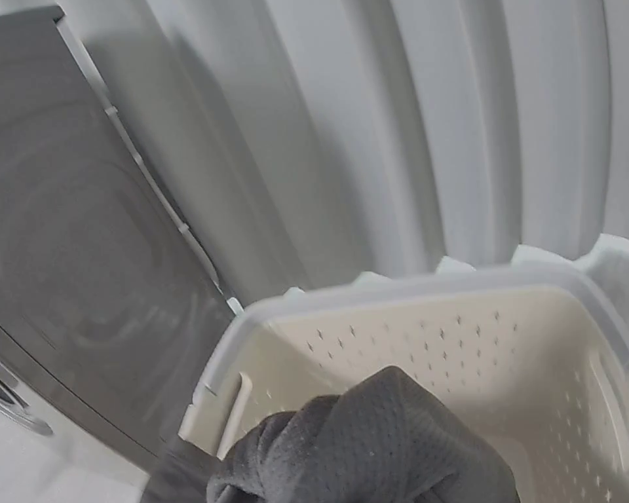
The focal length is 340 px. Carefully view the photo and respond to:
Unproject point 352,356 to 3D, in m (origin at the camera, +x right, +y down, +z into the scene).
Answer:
(0.050, 0.132, 0.420)

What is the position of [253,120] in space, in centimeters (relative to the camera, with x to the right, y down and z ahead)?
(-11.2, -24.9, 61.8)

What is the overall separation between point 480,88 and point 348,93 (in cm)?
22.8

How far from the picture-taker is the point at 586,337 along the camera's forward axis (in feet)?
0.863

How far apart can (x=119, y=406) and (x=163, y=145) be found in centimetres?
51.3

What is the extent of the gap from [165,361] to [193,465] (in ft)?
0.974

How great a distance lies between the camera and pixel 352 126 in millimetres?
636

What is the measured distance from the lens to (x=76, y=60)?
436 mm

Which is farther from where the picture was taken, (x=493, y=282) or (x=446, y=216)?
(x=446, y=216)

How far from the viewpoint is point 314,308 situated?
0.386 metres

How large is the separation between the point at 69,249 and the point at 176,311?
226mm

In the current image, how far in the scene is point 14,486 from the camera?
0.651 meters

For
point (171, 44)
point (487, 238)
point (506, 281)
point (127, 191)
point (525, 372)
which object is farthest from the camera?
point (487, 238)

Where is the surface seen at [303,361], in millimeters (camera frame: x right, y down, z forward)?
(-14, 146, 437)

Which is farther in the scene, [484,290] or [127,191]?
[127,191]

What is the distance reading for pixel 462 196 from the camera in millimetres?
675

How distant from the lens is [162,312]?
1.749ft

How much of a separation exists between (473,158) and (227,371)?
56.3 centimetres

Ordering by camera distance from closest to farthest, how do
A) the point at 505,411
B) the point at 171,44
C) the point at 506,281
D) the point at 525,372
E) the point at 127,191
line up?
1. the point at 506,281
2. the point at 525,372
3. the point at 505,411
4. the point at 127,191
5. the point at 171,44

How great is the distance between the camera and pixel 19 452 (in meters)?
0.762

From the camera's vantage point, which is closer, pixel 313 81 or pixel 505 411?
pixel 505 411

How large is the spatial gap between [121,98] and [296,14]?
14.61 inches

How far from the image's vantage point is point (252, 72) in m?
0.584
